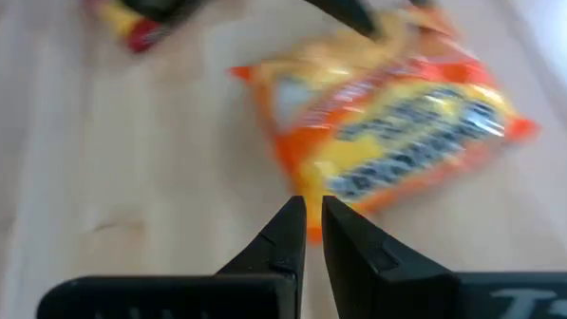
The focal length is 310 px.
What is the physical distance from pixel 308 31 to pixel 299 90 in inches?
2.84

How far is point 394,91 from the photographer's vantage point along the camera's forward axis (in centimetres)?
16.3

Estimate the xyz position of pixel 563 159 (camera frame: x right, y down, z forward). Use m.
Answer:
(0.155, 0.000, 0.167)

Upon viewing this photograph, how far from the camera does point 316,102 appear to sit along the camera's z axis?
6.65 inches

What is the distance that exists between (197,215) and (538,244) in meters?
0.184

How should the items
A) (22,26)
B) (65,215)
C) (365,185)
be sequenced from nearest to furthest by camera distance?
(365,185)
(65,215)
(22,26)

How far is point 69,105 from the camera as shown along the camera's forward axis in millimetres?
226

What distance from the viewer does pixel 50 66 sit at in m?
0.243

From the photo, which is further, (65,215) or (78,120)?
(78,120)

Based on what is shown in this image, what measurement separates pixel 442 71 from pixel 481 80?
21 millimetres

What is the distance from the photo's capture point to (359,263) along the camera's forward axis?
2.56 inches

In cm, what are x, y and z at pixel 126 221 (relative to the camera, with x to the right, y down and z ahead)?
(-9.5, 3.8, 18.8)

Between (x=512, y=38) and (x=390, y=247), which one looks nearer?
(x=390, y=247)

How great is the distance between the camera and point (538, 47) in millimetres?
193

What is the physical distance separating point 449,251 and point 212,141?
150mm

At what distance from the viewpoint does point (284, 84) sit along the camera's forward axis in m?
0.175

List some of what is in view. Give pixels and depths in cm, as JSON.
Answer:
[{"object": "packet", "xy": [387, 133], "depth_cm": 15.5}]

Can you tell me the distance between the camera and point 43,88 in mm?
236
